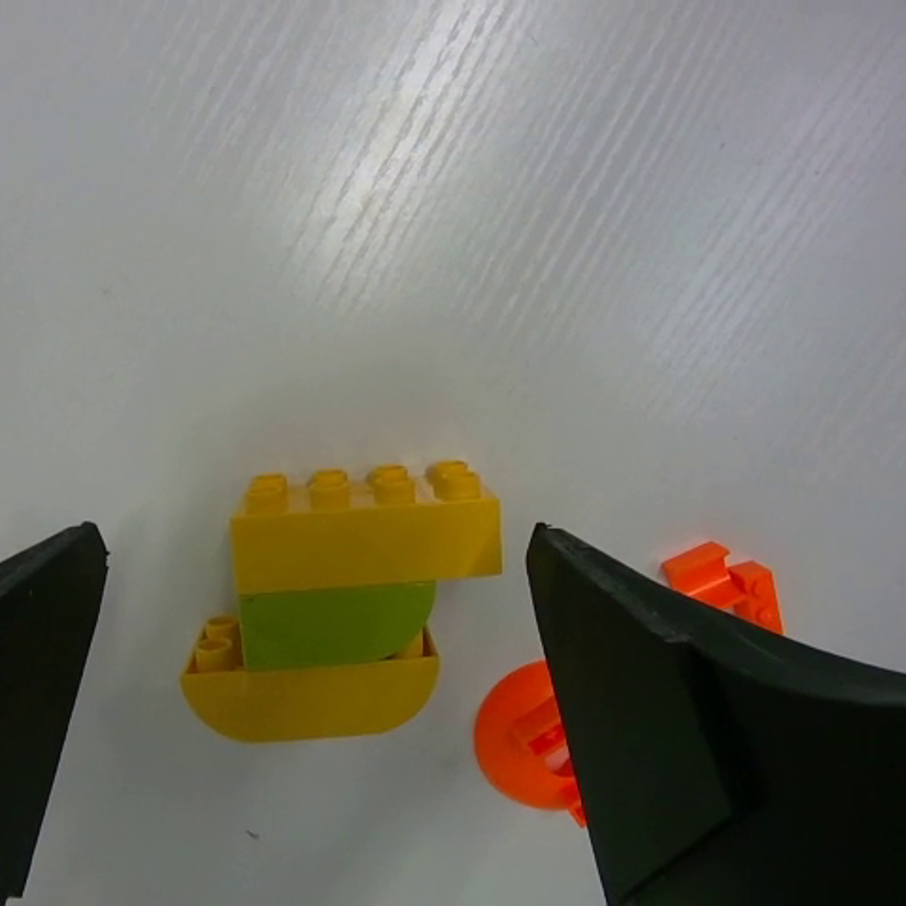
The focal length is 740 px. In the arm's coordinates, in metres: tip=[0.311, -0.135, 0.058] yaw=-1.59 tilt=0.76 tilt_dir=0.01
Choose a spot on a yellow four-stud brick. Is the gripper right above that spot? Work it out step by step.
Yellow four-stud brick: pixel (363, 531)
Going straight down, the gripper lands at: (317, 531)
Error right in the picture ≈ 0.010 m
Error up in the picture ≈ -0.001 m
Picture right, in the arm's axes = (cos(yaw), sin(yaw)) = (cos(-1.59), sin(-1.59)) = (-0.019, -1.000)
Picture up, in the arm's axes = (-sin(yaw), cos(yaw)) = (1.000, -0.019)
Move = error right × picture right + error up × picture up = 0.010 × (-0.019, -1.000) + (-0.001) × (1.000, -0.019) = (-0.001, -0.010) m
Goal = tip + move = (0.311, -0.135) + (-0.001, -0.010) = (0.310, -0.145) m
Length of the move = √((-0.001)² + (-0.010)²) = 0.010 m
Lined up (within 0.02 m)? 0.010 < 0.02, so yes
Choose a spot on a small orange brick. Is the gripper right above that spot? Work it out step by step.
Small orange brick: pixel (720, 582)
Going straight down, the gripper lands at: (317, 531)
Error right in the picture ≈ 0.108 m
Error up in the picture ≈ -0.024 m
Picture right, in the arm's axes = (cos(yaw), sin(yaw)) = (cos(-1.59), sin(-1.59)) = (-0.019, -1.000)
Picture up, in the arm's axes = (-sin(yaw), cos(yaw)) = (1.000, -0.019)
Move = error right × picture right + error up × picture up = 0.108 × (-0.019, -1.000) + (-0.024) × (1.000, -0.019) = (-0.026, -0.108) m
Goal = tip + move = (0.311, -0.135) + (-0.026, -0.108) = (0.285, -0.243) m
Length of the move = √((-0.026)² + (-0.108)²) = 0.111 m
Lined up (within 0.02 m)? 0.111 ≥ 0.02, so no
